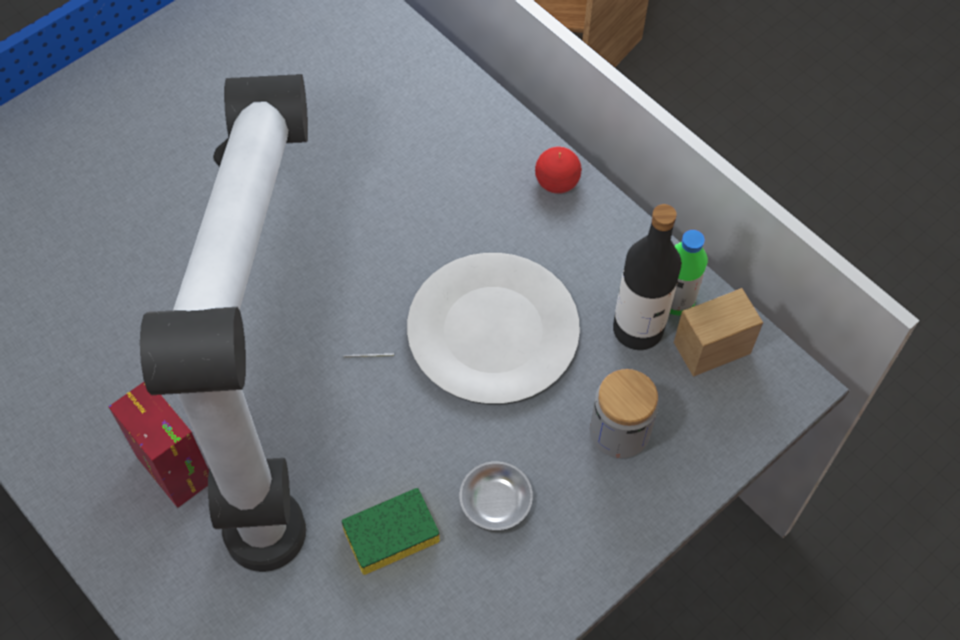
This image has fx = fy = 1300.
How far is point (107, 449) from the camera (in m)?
1.829
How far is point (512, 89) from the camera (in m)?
2.298
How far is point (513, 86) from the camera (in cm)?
228.9
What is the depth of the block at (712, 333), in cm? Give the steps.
True size ≈ 12.6 cm
Opposite edges: (677, 348), (758, 315)
Size in pixels = √((758 - 677)² + (348 - 315)²) = 87 px
Depth = focal length × true size / size in pixels = 1300 × 12.6 / 87 = 188.3 cm
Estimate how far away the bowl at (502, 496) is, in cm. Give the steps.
True size ≈ 9.9 cm
Opposite edges: (460, 496), (532, 496)
Size in pixels = 532 - 460 = 72 px
Depth = focal length × true size / size in pixels = 1300 × 9.9 / 72 = 178.8 cm
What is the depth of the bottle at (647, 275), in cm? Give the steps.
True size ≈ 7.2 cm
Opposite edges: (623, 270), (676, 283)
Size in pixels = √((676 - 623)² + (283 - 270)²) = 55 px
Depth = focal length × true size / size in pixels = 1300 × 7.2 / 55 = 170.2 cm
